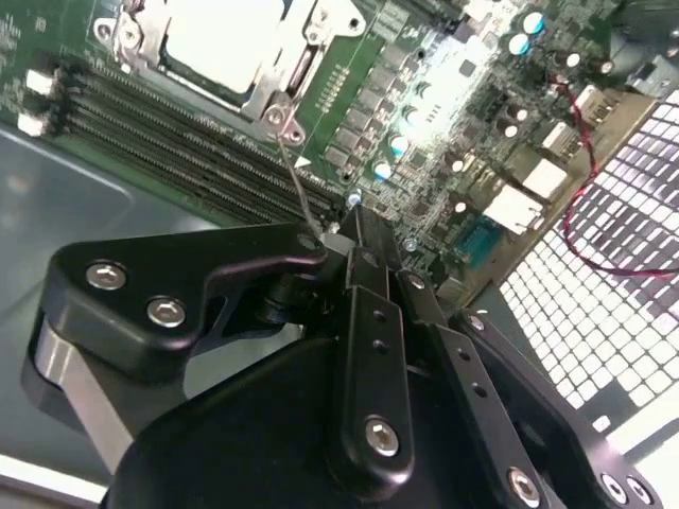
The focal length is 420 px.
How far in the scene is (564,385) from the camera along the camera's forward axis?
0.483 ft

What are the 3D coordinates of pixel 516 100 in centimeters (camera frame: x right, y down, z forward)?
(8.5, -7.2, 19.8)

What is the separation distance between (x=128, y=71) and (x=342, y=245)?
0.14 metres

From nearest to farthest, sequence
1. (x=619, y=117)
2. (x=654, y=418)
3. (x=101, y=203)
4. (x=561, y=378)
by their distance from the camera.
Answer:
1. (x=654, y=418)
2. (x=561, y=378)
3. (x=619, y=117)
4. (x=101, y=203)

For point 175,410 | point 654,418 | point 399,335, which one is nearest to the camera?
point 175,410

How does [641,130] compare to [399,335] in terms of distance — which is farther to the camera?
[641,130]

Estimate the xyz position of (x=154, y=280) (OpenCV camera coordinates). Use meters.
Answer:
(-0.033, 0.005, 0.074)

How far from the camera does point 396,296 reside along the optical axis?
12.0 centimetres

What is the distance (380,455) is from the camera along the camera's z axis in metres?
0.06

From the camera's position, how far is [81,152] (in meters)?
0.21

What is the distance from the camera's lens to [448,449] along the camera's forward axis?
7.4 cm

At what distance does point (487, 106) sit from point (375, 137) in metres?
0.06

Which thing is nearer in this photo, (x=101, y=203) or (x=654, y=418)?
(x=654, y=418)

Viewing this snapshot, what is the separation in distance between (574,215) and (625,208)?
0.078 feet

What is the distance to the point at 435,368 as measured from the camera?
0.09m

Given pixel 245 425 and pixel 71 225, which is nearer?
pixel 245 425

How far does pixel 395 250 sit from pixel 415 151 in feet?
0.28

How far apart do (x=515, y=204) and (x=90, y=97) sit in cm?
20.5

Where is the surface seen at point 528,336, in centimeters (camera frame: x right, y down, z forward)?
(7.9, 3.5, 17.2)

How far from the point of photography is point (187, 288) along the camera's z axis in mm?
76

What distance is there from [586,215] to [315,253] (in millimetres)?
128

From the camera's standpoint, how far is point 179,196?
0.728 feet

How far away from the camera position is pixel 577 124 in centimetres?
18.9
